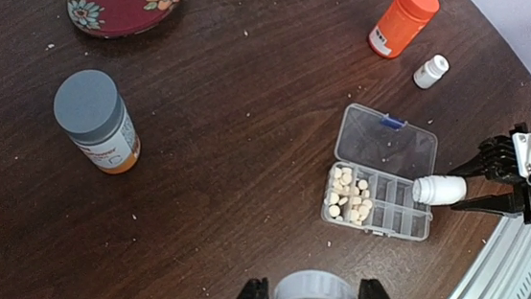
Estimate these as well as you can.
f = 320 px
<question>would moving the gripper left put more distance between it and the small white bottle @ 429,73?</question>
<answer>yes</answer>
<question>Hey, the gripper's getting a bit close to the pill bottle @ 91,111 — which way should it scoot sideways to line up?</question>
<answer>left</answer>
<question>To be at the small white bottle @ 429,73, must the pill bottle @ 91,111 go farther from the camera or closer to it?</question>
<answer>farther</answer>
